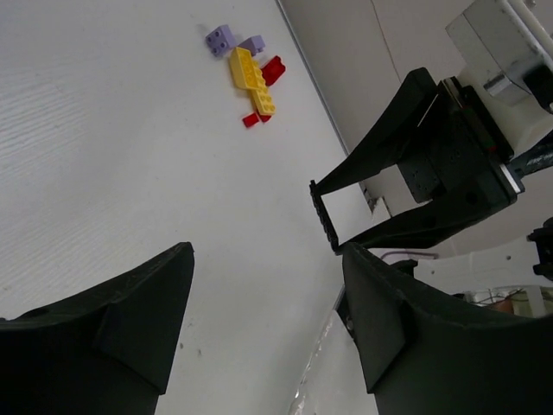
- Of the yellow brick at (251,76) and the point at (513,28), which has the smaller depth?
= point at (513,28)
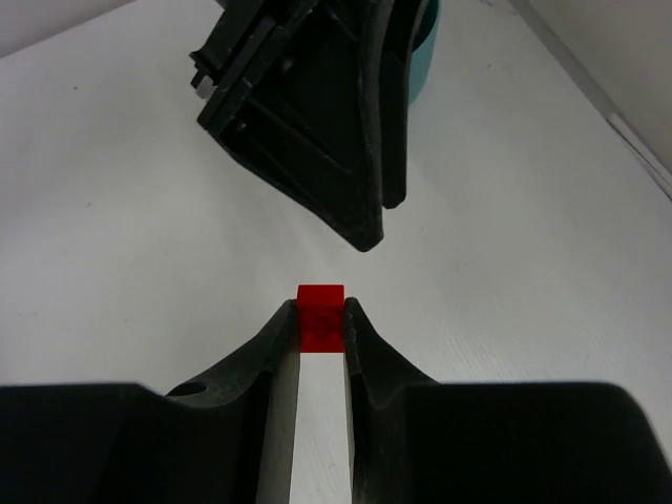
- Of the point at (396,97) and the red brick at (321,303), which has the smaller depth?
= red brick at (321,303)
